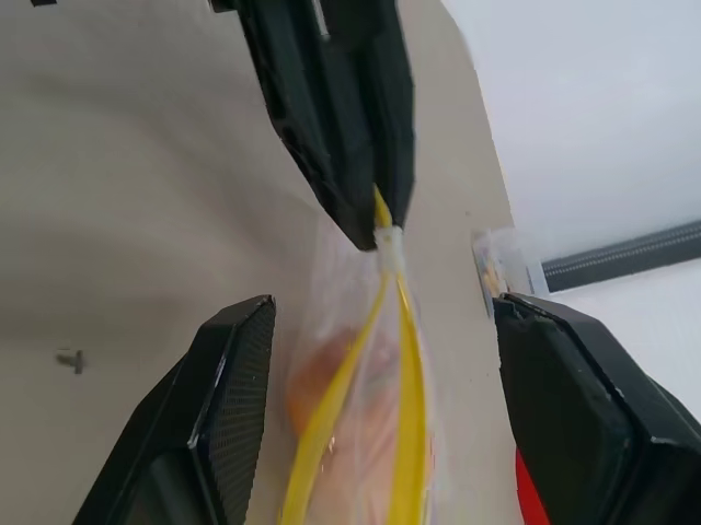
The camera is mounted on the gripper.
Is the distance from the camera to the spot at (640, 231) greater than the distance to the spot at (354, 172)? Yes or no? Yes
Say the depth of the spot at (616, 377). 0.063 metres
I need to know: is the spot at (156, 397) nearer the camera than the spot at (295, 63) is? Yes or no? Yes
Find the depth of the spot at (385, 244). 0.122 metres
The spot at (376, 93) is how far from the camera? 0.105 metres
Kindly provide the distance between the spot at (156, 397) and the spot at (616, 377). 0.068 metres
